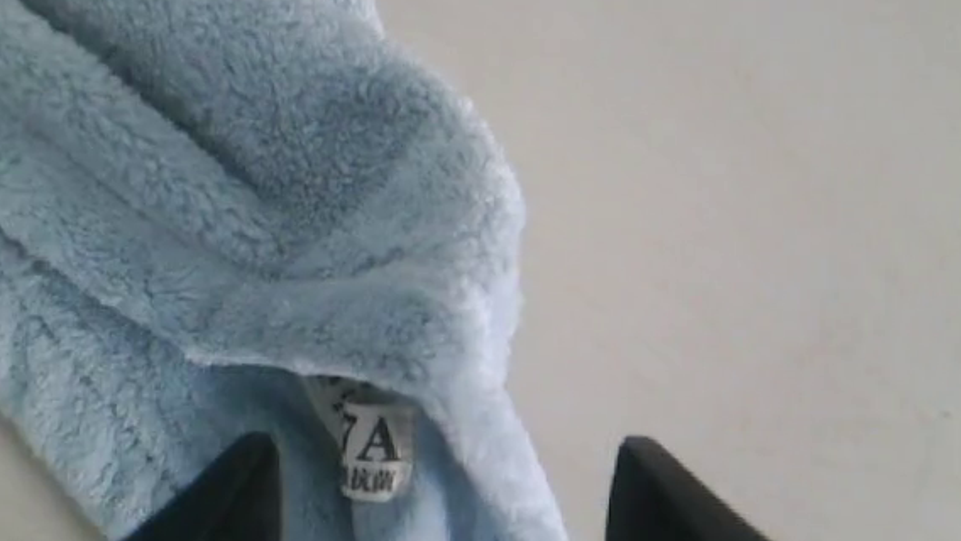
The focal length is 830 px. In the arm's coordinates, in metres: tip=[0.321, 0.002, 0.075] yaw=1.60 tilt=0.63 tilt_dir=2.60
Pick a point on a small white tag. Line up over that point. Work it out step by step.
Small white tag: pixel (371, 452)
Where the gripper would land: (344, 472)
Error right in the image ~ 0.005 m
Error up in the image ~ 0.005 m
Image right, in the arm's axes = (cos(yaw), sin(yaw)) = (cos(1.60), sin(1.60)) = (-0.029, 1.000)
Image up, in the arm's axes = (-sin(yaw), cos(yaw)) = (-1.000, -0.029)
Move = error right * image right + error up * image up = 0.005 * (-0.029, 1.000) + 0.005 * (-1.000, -0.029) = (-0.005, 0.005) m
Goal = tip + move = (0.321, 0.002) + (-0.005, 0.005) = (0.316, 0.007) m
Distance to move = sqrt((-0.005)**2 + 0.005**2) = 0.007 m
Already lined up (within 0.02 m)? 0.007 < 0.02, so yes
